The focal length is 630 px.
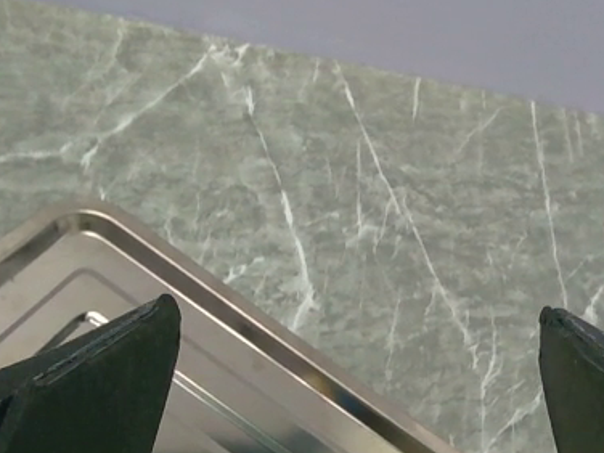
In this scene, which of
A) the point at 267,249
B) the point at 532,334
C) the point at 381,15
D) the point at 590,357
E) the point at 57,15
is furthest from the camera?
the point at 381,15

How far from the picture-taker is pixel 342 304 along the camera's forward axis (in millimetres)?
454

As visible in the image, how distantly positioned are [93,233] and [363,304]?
18.9 cm

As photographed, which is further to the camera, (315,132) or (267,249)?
(315,132)

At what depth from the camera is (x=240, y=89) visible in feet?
1.788

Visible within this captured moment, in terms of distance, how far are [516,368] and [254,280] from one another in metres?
0.213

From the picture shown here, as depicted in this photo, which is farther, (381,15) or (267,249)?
(381,15)

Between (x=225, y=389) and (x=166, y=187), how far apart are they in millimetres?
156

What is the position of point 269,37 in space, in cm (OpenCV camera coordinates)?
(-2.9, -17.2, 58.7)

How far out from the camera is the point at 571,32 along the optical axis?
620 mm

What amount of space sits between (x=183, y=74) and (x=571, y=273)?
38.1 cm

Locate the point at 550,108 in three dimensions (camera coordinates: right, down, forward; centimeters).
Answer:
(28.5, -13.6, 69.5)

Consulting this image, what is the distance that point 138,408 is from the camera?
0.130 metres

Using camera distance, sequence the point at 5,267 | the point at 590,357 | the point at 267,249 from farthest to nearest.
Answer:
1. the point at 267,249
2. the point at 5,267
3. the point at 590,357

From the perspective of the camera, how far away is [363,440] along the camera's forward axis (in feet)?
1.308

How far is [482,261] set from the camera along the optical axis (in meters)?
0.524

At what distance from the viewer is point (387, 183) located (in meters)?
0.539

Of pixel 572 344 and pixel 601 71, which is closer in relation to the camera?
pixel 572 344

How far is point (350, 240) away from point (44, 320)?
0.220 meters

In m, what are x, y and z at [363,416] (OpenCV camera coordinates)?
(0.041, 0.124, 0.405)

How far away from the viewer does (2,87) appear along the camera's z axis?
18.47 inches

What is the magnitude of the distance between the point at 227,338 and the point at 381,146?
0.788ft

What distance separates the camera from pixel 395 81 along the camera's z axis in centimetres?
62.6
